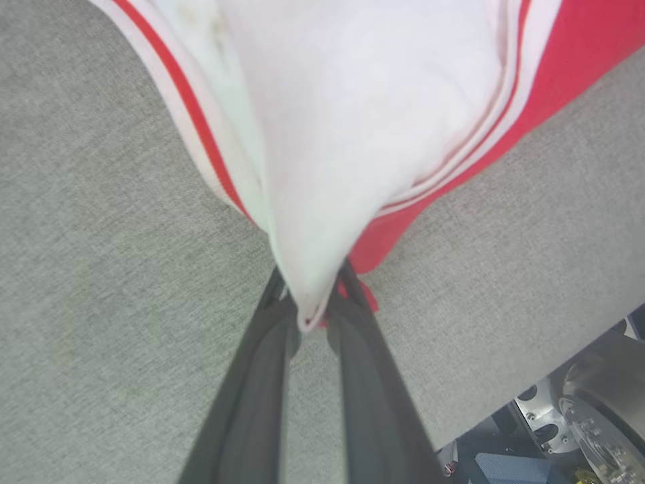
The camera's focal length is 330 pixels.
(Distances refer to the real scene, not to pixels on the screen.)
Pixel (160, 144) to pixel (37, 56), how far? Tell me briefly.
Approximately 0.057 meters.
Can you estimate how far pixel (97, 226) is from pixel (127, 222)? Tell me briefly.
They're about 0.012 meters apart.
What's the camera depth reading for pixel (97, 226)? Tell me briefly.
That's 0.131 meters.
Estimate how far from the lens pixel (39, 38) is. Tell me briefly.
0.120 meters, roughly.
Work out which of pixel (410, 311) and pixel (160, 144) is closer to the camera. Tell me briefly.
It looks like pixel (160, 144) is nearer.
